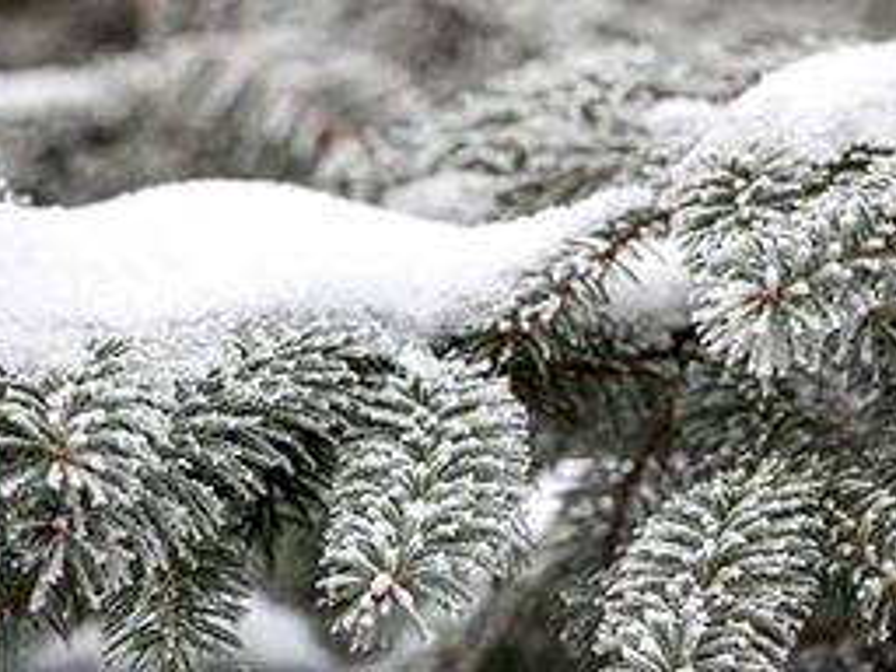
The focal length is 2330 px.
How far is the evergreen branch at column 425, row 498 from me, looking through this camera? Reply in plain English. The camera depth at the evergreen branch at column 425, row 498 is 83.9 cm.
How far is the clump of snow at column 208, row 267 from me, looking through this camera? Reply in plain English. The camera depth at the clump of snow at column 208, row 267 is 94.7 cm.
How far is the surface at column 792, row 299 from me, looking through this camera? Reply in plain English. The camera depth at the surface at column 792, row 299 is 82.1 cm.
How far is the surface at column 250, row 264 from me, looking through this camera? Reply in plain English. The camera depth at the surface at column 250, row 264 is 95.4 cm.
How far is the surface at column 463, row 260 from me, looking through this camera? Reply in plain English. The camera depth at the surface at column 463, row 260 is 97.8 cm.
How far is the surface at column 747, row 540 from me, looking through this camera? Reply in plain English. The camera depth at the surface at column 747, row 540 is 86.8 cm.
Give an estimate of the distance between the evergreen branch at column 425, row 498 and the clump of snow at column 208, row 267. Reply in plain English. The estimated distance from the clump of snow at column 208, row 267 to the evergreen branch at column 425, row 498 is 16.3 cm.
Between the surface at column 792, row 299 and the surface at column 463, row 260, how far is it? Reply in plain English. distance from the surface at column 463, row 260 to the surface at column 792, row 299 is roughly 19.4 cm
